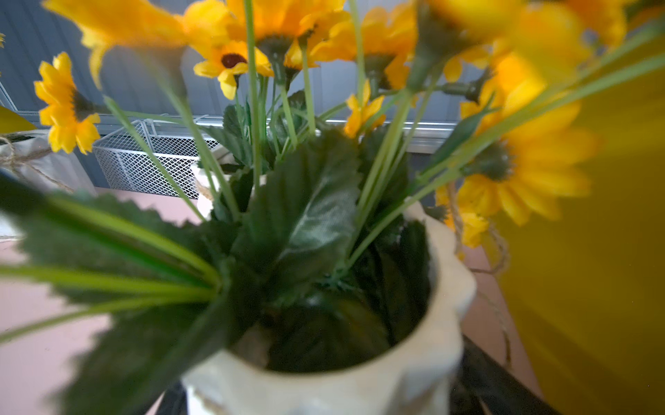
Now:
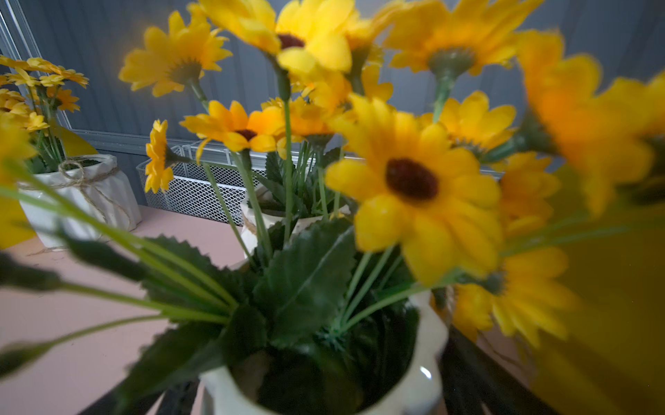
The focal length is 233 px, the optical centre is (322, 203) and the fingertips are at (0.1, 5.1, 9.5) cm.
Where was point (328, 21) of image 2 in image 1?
out of view
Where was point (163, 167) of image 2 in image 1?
[75, 118]
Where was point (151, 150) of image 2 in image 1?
[44, 91]
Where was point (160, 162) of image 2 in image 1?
[66, 110]
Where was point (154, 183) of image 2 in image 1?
[63, 139]
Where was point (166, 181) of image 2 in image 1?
[87, 139]
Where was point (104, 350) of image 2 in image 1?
[45, 352]
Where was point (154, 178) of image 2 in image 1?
[61, 133]
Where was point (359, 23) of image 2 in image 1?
out of view
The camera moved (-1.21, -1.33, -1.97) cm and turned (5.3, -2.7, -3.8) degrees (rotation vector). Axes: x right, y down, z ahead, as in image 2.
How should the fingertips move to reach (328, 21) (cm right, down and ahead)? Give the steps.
Match in image 1: out of view, so can't triangulate
Estimated depth ≈ 8.3 cm
Right of the camera ≈ 0.2 cm
Down from the camera ≈ -6.1 cm
Offset = (right, down, depth) - fingertips = (0.2, -6.1, 8.3) - (0.1, 5.1, 9.5) = (0.1, -11.2, -1.2) cm
Is that point where the fingertips would close? no
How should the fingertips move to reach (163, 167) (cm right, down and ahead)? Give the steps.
Match in image 1: (75, 118)
Lens distortion: small
Without the rotation = (75, 118) rotated by (-5.3, 2.7, 3.8) degrees = (109, 130)
Disparity in x = 109 - 163 = -54 px
Pixels from centre = 109 - 322 = -213 px
Depth = (focal length × move right - pixels from centre × move ahead) / disparity = (233 × (-1.21) - (-213) × (-1.97)) / (-54) = (-281.93 - 419.61) / (-54) = -701.54 / (-54) = 13.0 cm
Right of the camera = (x - centre x) × depth / focal length = (163 - 322) × 13.0 / 233 = -8.9 cm
Down from the camera = (y - centre y) × depth / focal length = (167 - 203) × 13.0 / 233 = -2.0 cm
Offset = (right, down, depth) - fingertips = (-8.9, -2.0, 13.0) - (0.1, 5.1, 9.5) = (-9.0, -7.1, 3.5) cm
Is that point where the fingertips would close? no
